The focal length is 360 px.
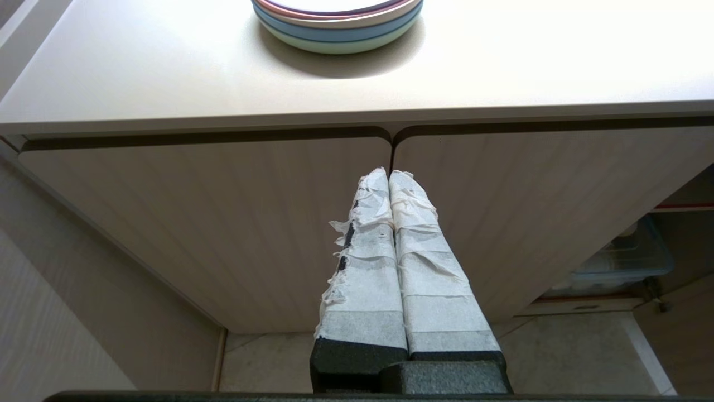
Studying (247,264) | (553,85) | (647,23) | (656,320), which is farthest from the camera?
(656,320)

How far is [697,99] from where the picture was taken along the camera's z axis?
1.166 feet

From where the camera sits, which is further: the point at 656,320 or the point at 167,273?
the point at 656,320

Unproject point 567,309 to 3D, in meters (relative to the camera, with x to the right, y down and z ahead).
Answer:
(0.639, 0.314, 1.092)

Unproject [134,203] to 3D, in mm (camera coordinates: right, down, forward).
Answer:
(-284, -3, 459)

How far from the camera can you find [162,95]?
0.359 metres

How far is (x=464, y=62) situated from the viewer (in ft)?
1.276

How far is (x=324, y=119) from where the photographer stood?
1.153 feet

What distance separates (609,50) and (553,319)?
97.8cm

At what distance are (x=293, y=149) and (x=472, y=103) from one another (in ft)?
0.611

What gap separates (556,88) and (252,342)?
3.453 feet

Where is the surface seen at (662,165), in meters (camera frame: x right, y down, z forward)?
(0.379, -0.050, 0.445)

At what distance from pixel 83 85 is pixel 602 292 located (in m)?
1.301

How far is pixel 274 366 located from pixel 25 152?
2.879ft

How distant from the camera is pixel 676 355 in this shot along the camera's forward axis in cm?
97.0

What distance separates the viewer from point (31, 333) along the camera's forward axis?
0.466 metres

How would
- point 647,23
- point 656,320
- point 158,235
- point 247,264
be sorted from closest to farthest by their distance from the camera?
point 647,23
point 158,235
point 247,264
point 656,320

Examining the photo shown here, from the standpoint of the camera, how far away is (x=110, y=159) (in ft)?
1.262

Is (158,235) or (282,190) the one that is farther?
(158,235)

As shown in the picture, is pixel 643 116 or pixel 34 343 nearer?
pixel 643 116

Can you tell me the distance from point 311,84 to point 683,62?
0.406m

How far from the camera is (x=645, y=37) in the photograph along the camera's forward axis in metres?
0.421

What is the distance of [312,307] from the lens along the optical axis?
0.871 metres
